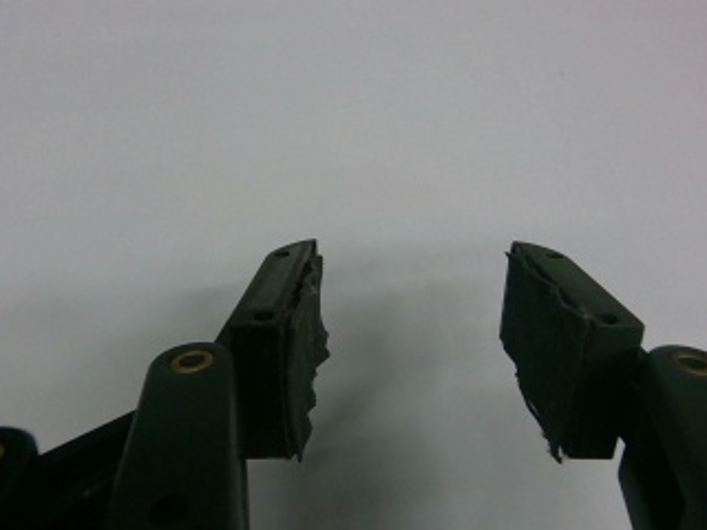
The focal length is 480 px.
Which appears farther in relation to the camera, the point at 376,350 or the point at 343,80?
the point at 343,80

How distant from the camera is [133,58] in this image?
0.19 meters

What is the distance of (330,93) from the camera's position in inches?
7.36

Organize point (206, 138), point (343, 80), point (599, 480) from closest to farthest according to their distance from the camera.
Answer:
point (599, 480), point (206, 138), point (343, 80)

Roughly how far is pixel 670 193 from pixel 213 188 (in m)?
0.17

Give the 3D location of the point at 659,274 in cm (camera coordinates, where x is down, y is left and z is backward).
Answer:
(0.3, -10.3, -15.8)

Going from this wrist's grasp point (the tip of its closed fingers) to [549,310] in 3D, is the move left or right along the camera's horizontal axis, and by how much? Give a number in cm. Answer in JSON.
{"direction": "right", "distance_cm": 2.1}

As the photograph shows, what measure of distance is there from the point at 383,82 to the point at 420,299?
0.315 ft

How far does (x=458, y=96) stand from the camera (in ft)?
0.63

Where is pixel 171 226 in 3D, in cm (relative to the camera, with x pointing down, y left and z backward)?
(-1.2, 5.7, -15.2)

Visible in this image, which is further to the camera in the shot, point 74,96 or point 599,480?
point 74,96

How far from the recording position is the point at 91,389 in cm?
12.6

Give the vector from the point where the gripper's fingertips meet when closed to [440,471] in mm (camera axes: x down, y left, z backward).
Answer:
(46, -9, -9)

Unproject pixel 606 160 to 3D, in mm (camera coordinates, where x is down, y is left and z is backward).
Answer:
(-41, -98, -182)

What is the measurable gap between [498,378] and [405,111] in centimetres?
10.7

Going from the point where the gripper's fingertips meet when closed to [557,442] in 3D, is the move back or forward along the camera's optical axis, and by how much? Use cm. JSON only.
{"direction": "back", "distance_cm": 3.4}

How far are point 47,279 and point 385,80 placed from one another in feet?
0.46

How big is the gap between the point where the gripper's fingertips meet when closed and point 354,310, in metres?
0.03

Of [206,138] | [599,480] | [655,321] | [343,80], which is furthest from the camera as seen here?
[343,80]

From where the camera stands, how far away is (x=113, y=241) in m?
0.15

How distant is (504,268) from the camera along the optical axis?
15.4 cm

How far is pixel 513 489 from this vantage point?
0.12 m

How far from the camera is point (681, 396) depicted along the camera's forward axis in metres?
0.06

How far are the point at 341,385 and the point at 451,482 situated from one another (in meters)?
0.04

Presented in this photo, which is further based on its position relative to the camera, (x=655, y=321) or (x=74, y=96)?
(x=74, y=96)

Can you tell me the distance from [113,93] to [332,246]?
4.00 inches

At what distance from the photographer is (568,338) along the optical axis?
0.249 ft
